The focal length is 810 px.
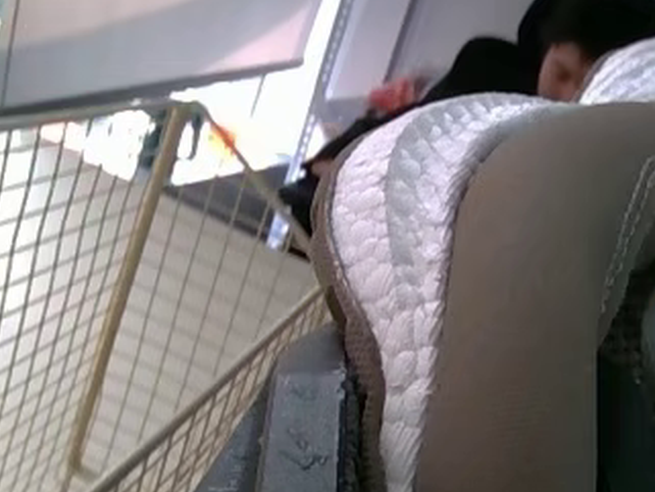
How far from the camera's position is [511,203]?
72 millimetres

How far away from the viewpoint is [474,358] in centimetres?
6.6

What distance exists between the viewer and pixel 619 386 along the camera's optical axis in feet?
0.235

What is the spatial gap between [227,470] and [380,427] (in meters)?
0.013

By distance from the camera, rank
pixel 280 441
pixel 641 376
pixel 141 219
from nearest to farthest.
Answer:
pixel 280 441 < pixel 641 376 < pixel 141 219

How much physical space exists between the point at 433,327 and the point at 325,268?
0.015 m

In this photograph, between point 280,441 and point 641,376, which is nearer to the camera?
point 280,441

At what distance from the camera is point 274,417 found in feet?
0.229

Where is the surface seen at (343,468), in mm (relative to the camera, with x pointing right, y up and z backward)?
(1, -18, -65)

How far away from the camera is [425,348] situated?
0.068 metres

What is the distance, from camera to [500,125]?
8.3cm

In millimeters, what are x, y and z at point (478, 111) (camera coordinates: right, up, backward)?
(17, 15, -88)

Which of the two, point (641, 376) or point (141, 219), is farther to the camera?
point (141, 219)

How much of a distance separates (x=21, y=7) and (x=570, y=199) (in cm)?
117.5

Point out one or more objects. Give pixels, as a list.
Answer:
- dark-haired person [600, 11]

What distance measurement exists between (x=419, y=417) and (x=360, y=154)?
3.2cm

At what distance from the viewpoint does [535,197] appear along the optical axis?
0.238 ft

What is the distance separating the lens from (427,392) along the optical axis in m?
0.066
